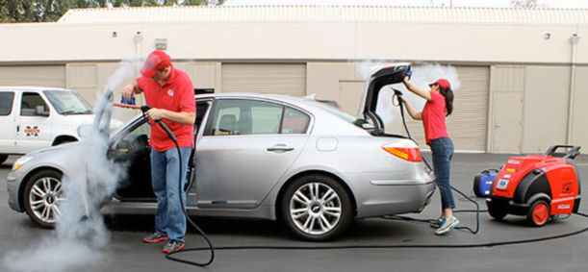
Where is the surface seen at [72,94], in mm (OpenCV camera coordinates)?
(-5132, -959, 11305)

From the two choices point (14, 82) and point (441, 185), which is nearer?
point (441, 185)

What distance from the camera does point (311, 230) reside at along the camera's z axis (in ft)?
15.6

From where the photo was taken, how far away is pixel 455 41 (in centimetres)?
1680

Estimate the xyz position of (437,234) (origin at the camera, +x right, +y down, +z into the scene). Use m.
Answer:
(1.51, 1.04, 5.12)

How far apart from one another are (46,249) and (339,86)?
1388 centimetres

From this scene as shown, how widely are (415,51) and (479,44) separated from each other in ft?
8.01

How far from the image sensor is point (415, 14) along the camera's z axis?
1861 cm

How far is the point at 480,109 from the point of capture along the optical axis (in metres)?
17.4

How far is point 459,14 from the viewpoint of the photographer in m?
18.6

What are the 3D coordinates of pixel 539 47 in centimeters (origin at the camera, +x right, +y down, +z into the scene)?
(851, -307, 1691)

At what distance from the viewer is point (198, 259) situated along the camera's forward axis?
421cm

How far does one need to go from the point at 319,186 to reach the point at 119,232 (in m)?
2.17

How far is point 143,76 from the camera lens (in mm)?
4316

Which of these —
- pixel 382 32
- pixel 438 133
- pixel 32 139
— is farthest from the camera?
pixel 382 32

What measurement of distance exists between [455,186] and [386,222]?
3.75 m

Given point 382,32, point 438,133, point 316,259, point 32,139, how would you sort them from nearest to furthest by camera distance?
point 316,259, point 438,133, point 32,139, point 382,32

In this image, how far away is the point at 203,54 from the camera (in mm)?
17531

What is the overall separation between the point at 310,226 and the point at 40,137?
7845 mm

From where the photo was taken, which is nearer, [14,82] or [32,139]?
[32,139]

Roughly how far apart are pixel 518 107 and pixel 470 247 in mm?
14083

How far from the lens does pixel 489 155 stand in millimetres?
16781
